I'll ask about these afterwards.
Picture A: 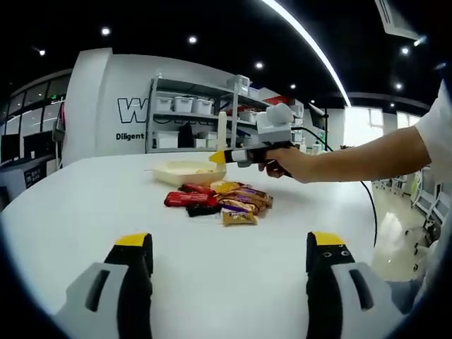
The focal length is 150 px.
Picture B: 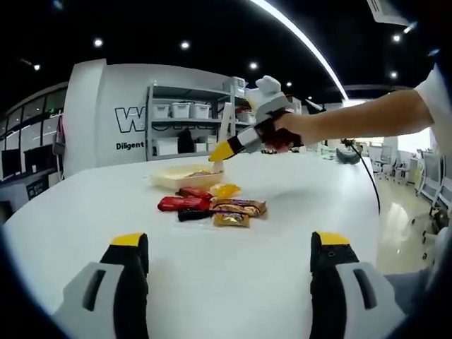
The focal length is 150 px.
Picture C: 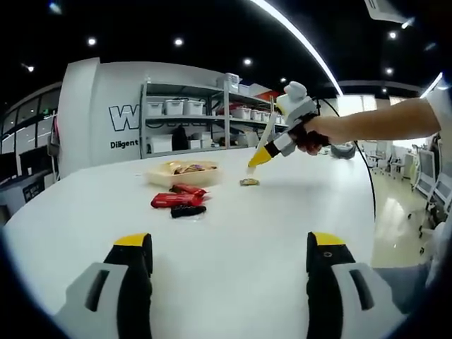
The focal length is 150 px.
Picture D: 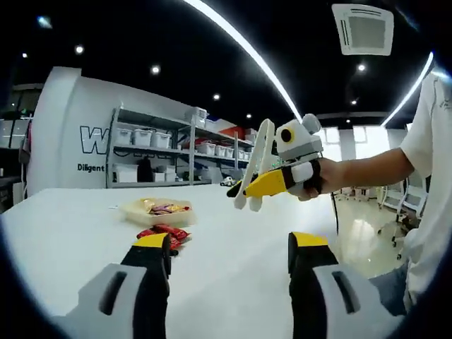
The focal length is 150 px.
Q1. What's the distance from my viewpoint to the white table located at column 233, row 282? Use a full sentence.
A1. The depth at the white table located at column 233, row 282 is 13.7 centimeters.

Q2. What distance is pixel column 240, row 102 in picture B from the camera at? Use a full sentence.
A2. Looking through the camera, pixel column 240, row 102 in picture B is about 300.0 centimeters away.

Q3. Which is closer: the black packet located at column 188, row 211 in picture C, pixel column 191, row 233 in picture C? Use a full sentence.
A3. Between pixel column 191, row 233 in picture C and the black packet located at column 188, row 211 in picture C, the nearer to the camera turns out to be pixel column 191, row 233 in picture C.

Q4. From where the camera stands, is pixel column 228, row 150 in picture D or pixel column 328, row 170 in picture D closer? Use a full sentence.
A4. The nearer to the camera, of pixel column 228, row 150 in picture D and pixel column 328, row 170 in picture D, is pixel column 328, row 170 in picture D.

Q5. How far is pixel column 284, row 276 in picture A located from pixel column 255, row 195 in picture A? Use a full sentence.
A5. Pixel column 284, row 276 in picture A and pixel column 255, row 195 in picture A sit about 15.4 centimeters from each other.

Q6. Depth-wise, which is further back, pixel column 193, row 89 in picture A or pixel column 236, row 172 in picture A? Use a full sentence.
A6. Of pixel column 193, row 89 in picture A and pixel column 236, row 172 in picture A, the one with the larger depth is pixel column 193, row 89 in picture A.

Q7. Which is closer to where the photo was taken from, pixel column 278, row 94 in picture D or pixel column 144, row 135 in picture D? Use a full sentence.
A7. Looking at pixel column 278, row 94 in picture D and pixel column 144, row 135 in picture D, what sits nearer the lens is pixel column 144, row 135 in picture D.

